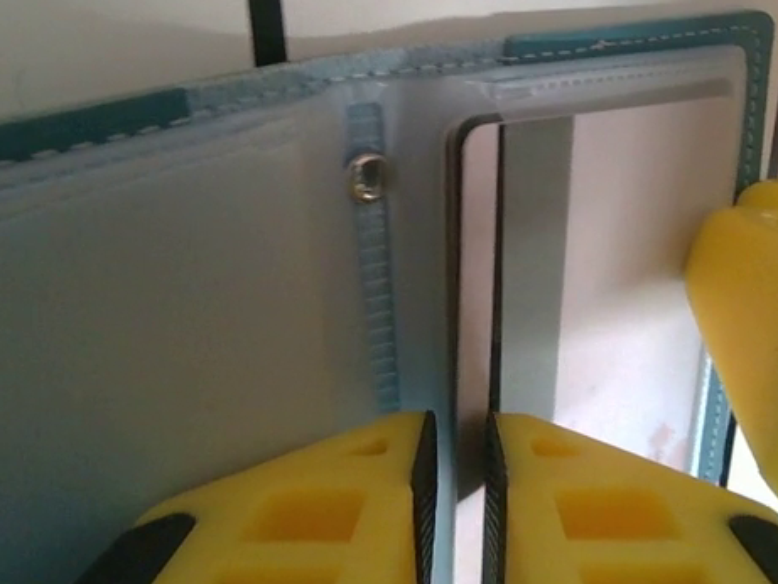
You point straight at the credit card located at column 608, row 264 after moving 2.2 cm right and 1.8 cm up.
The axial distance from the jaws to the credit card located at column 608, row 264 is 1.8 cm.
